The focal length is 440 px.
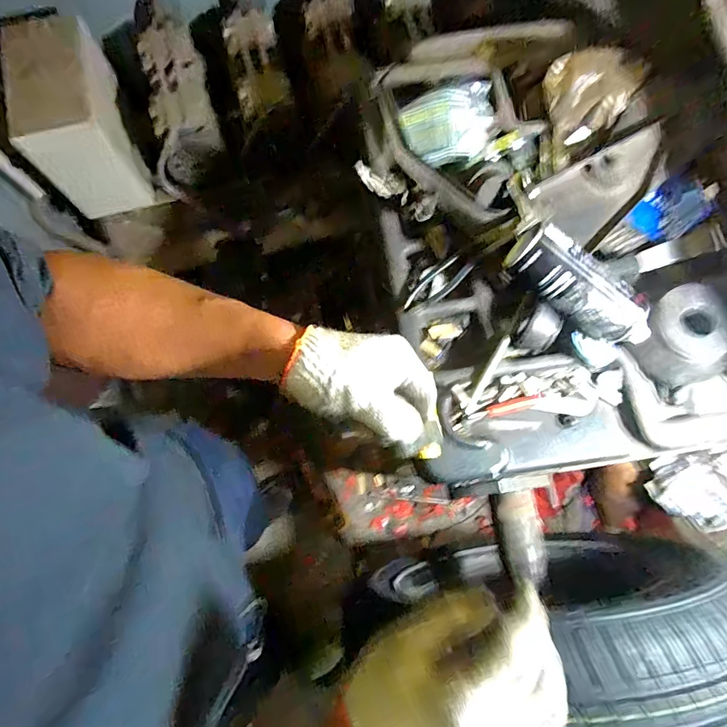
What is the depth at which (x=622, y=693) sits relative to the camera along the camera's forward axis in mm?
374

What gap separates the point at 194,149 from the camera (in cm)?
90.4

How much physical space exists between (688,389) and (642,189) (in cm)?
26.5

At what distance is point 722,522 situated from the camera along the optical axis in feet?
3.227

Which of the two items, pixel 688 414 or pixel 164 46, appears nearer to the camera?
pixel 688 414

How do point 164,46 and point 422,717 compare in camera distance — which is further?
point 164,46

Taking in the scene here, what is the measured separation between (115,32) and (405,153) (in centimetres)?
79.8

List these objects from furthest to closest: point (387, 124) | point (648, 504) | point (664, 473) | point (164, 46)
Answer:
point (648, 504)
point (664, 473)
point (164, 46)
point (387, 124)

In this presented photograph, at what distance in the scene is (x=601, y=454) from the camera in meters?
0.551

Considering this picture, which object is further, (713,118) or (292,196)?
(292,196)

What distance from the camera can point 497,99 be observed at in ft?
2.164

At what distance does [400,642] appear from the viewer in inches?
11.52

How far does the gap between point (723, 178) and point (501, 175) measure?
0.310 m

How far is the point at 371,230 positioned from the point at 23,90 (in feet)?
2.484

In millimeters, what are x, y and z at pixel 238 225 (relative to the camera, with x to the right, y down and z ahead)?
(-326, -360, 1148)

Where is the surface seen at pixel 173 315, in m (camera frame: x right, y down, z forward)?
(-0.144, -0.036, 0.333)

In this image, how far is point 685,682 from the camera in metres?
0.376

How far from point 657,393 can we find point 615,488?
75.7 cm

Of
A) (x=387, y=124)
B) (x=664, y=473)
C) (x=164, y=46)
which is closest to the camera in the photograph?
(x=387, y=124)

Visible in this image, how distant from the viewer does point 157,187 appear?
3.336 ft

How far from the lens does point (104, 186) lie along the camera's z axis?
95.9 centimetres

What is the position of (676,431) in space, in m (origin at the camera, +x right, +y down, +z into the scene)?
(0.384, 0.084, 0.539)

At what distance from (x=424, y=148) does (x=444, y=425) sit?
15.74 inches
